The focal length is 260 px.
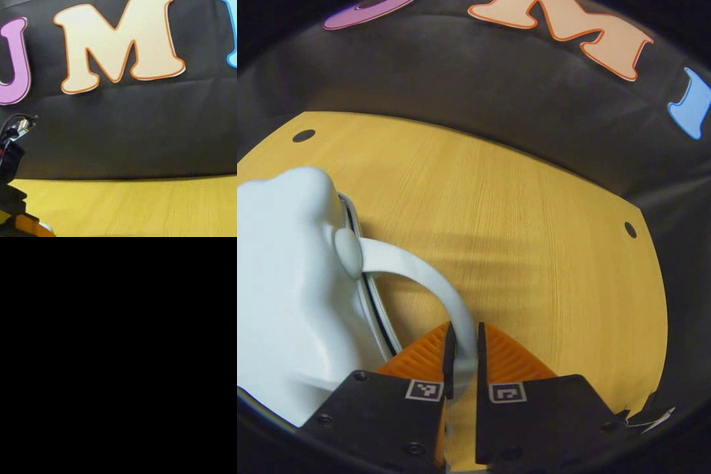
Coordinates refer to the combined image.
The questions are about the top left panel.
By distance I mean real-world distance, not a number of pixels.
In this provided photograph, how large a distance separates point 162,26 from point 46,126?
0.516 m

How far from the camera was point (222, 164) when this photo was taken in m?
0.679

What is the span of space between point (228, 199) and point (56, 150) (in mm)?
576

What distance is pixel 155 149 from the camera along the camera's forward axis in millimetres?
733

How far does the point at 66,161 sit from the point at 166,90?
42.6cm

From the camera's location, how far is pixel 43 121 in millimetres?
830

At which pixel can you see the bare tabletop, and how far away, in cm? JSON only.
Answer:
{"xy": [173, 225], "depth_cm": 51.2}

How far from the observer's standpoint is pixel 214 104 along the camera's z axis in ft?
2.155

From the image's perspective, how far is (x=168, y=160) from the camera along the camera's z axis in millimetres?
727

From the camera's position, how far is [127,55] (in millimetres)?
724

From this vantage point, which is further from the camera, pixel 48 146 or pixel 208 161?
pixel 48 146

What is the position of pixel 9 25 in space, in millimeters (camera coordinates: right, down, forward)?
(-403, -380, 782)

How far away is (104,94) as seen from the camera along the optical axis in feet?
2.474

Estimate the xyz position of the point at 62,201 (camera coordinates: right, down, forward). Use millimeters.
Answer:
(-184, 284, 732)

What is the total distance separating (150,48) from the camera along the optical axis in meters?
0.701

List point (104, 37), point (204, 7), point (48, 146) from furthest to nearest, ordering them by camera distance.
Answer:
point (48, 146)
point (104, 37)
point (204, 7)

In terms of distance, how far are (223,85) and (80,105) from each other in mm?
431

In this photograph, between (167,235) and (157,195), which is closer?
(167,235)
